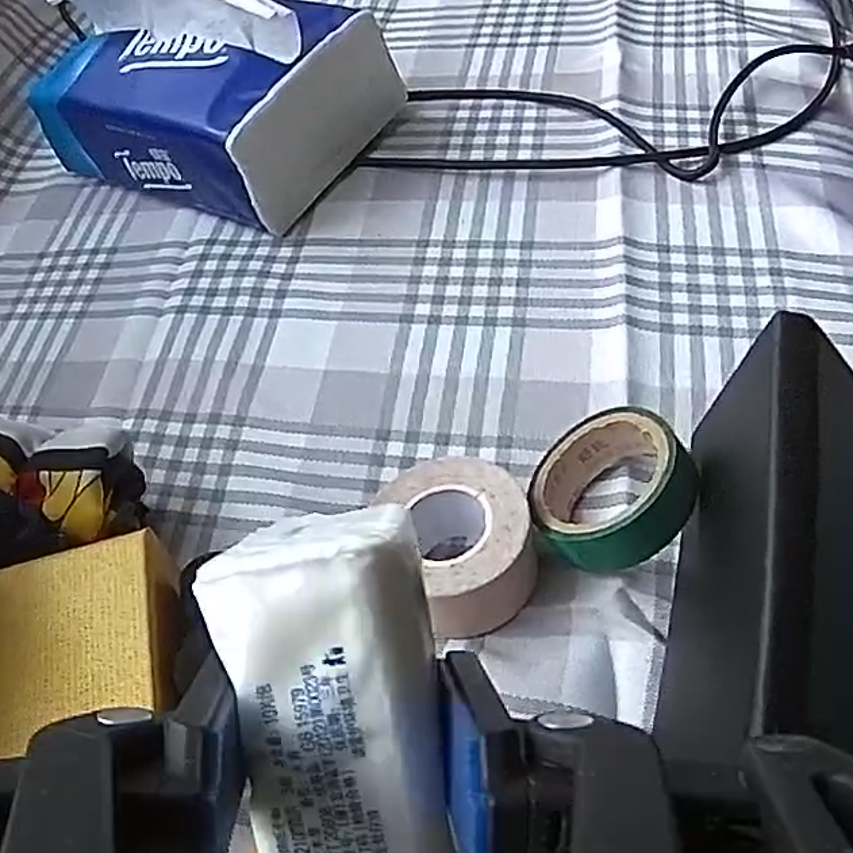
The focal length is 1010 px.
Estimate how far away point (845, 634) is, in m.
0.209
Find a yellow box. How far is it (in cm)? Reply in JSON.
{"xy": [68, 633], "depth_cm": 28.0}
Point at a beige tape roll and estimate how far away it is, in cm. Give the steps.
Pixel: (467, 511)
Endpoints: (432, 461), (507, 620)
Size in the image = sqrt((507 - 432)^2 + (620 - 461)^2) = 176 px
Physical size ≈ 5.1 cm
Distance from the camera = focal length * physical size / size in the image = 1010 * 5.1 / 176 = 29.3 cm
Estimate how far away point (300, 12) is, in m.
0.420
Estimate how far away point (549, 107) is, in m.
0.434
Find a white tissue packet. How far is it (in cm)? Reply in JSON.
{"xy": [317, 608], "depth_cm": 11.6}
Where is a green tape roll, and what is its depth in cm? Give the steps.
Pixel: (608, 438)
Endpoints: (541, 538), (681, 445)
Size in the image = sqrt((681 - 541)^2 + (538 - 445)^2) = 168 px
Physical size ≈ 4.7 cm
Distance from the camera = focal length * physical size / size in the image = 1010 * 4.7 / 168 = 28.3 cm
